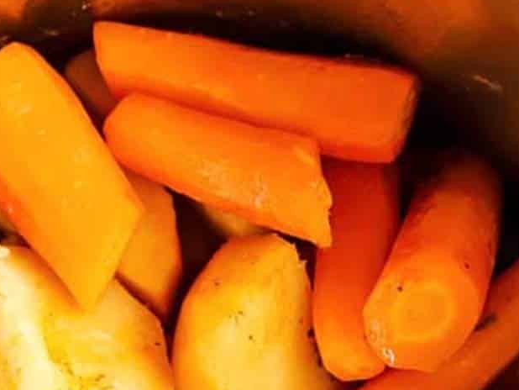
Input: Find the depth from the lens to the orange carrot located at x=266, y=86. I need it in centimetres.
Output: 49.9 centimetres.
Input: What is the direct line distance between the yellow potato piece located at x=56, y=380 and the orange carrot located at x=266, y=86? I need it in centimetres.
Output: roughly 8.4 centimetres
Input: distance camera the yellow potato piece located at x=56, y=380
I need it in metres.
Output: It's roughly 0.493 metres from the lens.
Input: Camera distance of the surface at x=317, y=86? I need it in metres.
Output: 0.498 metres or so.
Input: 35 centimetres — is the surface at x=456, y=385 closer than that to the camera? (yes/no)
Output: No
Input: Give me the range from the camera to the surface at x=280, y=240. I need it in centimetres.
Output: Close to 49.8 centimetres.
